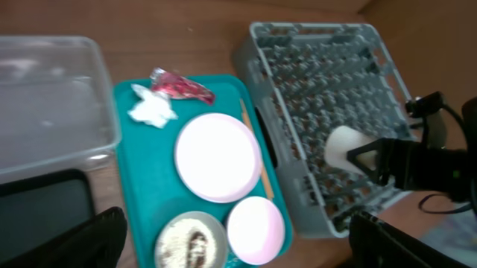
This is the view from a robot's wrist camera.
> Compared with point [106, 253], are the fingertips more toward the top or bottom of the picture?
top
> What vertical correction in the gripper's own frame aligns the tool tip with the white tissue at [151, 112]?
down: 3.6 inches
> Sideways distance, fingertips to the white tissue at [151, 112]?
left: 6.5 inches
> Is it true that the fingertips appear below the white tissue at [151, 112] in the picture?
yes
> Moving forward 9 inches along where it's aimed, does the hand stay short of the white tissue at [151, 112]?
yes
